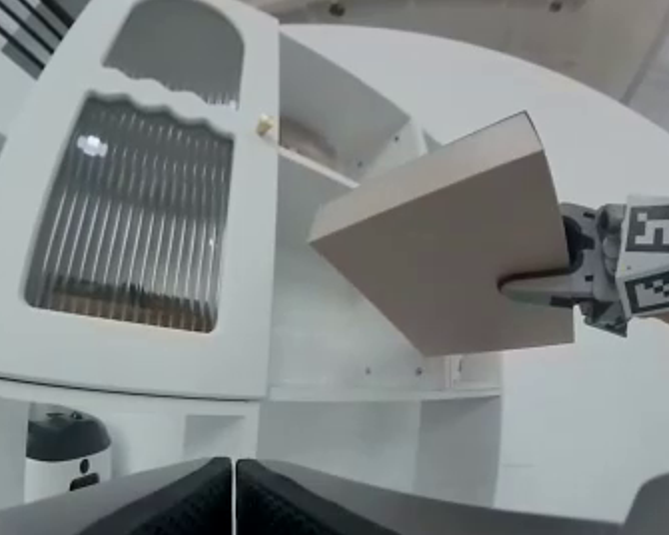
- Determine whether the spot at pixel x=492, y=332 or the spot at pixel x=420, y=454 is closer to the camera.
- the spot at pixel x=492, y=332
- Determine whether the spot at pixel x=378, y=140 or the spot at pixel x=174, y=138 is closer to the camera.
- the spot at pixel x=174, y=138
- Determine whether the spot at pixel x=388, y=418 or the spot at pixel x=48, y=182 is closer to the camera.
- the spot at pixel x=48, y=182
- Estimate the camera's range to the spot at pixel x=110, y=220.
- 22.6 centimeters
